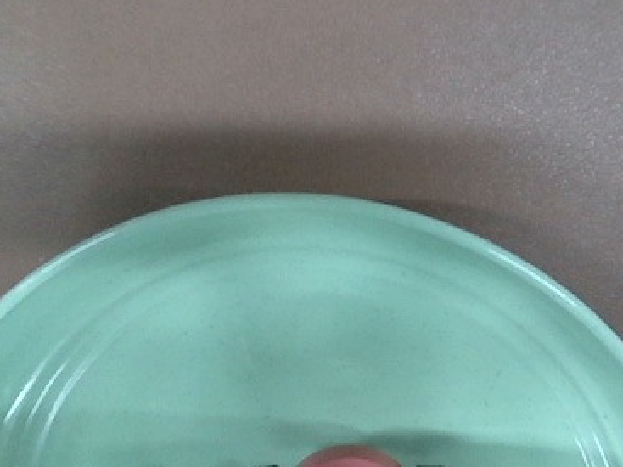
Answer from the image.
> How long would a straight line from the mint plate at (353,313) to the spot at (511,401) be? Use a full sentence.
The distance of the mint plate at (353,313) from the spot at (511,401) is about 0.045 meters.
> How long would a straight line from the spot at (80,16) to the spot at (360,209) be? Use a full sentence.
The distance of the spot at (80,16) from the spot at (360,209) is about 0.086 meters.
> How long would a straight line from the spot at (102,28) to the spot at (333,454) be? Use a full sentence.
The distance of the spot at (102,28) from the spot at (333,454) is about 0.117 meters.
> How long would a straight line from the spot at (230,84) to the spot at (138,172) be? Use a full sentence.
The distance of the spot at (230,84) from the spot at (138,172) is about 0.033 meters.
> Let me know the depth of the mint plate at (353,313). Use a full sentence.
From where the picture was taken, the mint plate at (353,313) is about 0.163 meters away.
> depth of the spot at (360,209)
Use a full sentence.
Relative to the camera, the spot at (360,209) sits at a depth of 0.147 meters.
> Camera distance of the spot at (80,16)? Use a full sentence.
The estimated depth of the spot at (80,16) from the camera is 0.170 meters.
> What's the z-distance of the spot at (333,454) from the camera? Use a full sentence.
Along the camera's viewing axis, the spot at (333,454) is 0.147 meters out.
